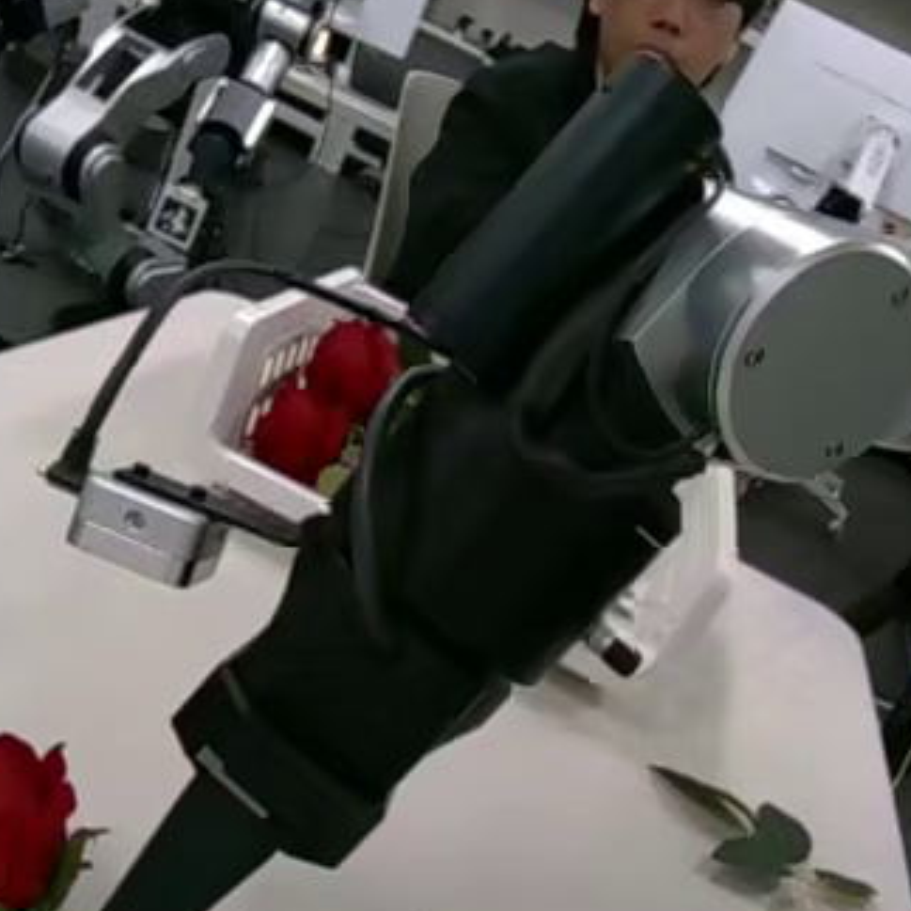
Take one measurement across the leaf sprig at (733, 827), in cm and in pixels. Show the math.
Physical size ~ 13.7 cm
Endpoints: (655, 775), (852, 907)
Size in the image = sqrt((852 - 655)**2 + (907 - 775)**2) = 237 px
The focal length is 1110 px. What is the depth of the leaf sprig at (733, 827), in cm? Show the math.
Depth = focal length * physical size / size in the image = 1110 * 13.7 / 237 = 64.2 cm
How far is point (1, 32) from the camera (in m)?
2.043
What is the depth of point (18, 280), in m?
2.493
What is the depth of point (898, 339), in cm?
29.0
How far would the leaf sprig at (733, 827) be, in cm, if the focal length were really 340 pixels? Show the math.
Depth = focal length * physical size / size in the image = 340 * 13.7 / 237 = 19.7 cm
